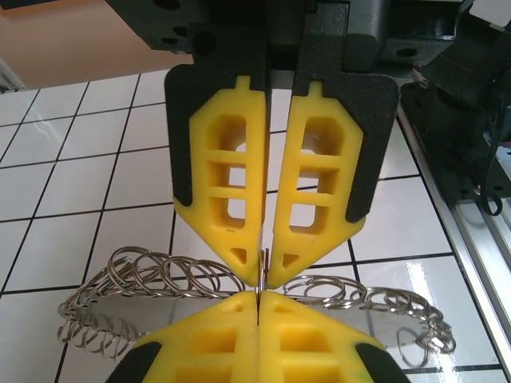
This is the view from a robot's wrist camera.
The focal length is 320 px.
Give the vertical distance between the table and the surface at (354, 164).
Its height is 251 mm.
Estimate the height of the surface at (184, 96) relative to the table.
Its height is 268 mm.
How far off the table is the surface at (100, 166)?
It's 0 mm up.
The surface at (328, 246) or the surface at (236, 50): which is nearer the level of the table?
It's the surface at (328, 246).
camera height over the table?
It's 320 mm up.
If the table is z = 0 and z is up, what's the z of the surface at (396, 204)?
Its height is 0 mm.
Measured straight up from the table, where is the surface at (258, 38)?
Its height is 276 mm.
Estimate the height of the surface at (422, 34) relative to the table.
Its height is 264 mm.
